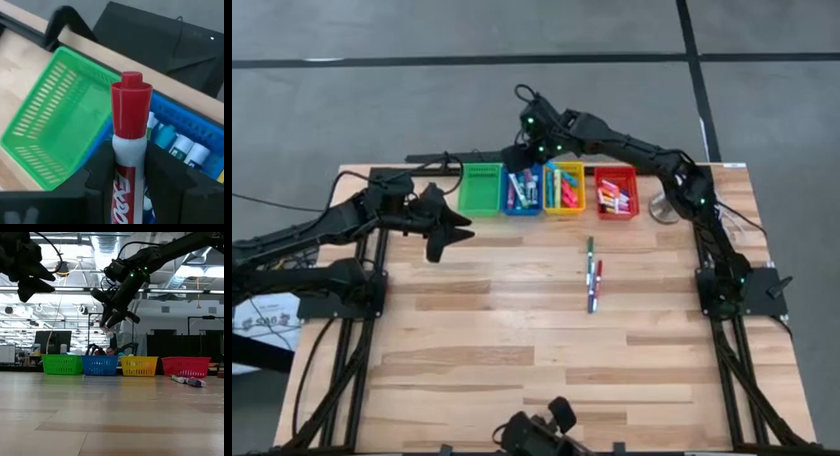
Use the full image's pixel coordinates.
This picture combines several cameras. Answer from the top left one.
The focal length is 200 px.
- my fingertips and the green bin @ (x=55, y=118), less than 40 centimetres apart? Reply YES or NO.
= YES
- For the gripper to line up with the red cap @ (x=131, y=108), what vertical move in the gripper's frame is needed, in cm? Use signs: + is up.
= 2.8
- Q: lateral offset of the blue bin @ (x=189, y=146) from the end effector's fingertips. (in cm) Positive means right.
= 7.7
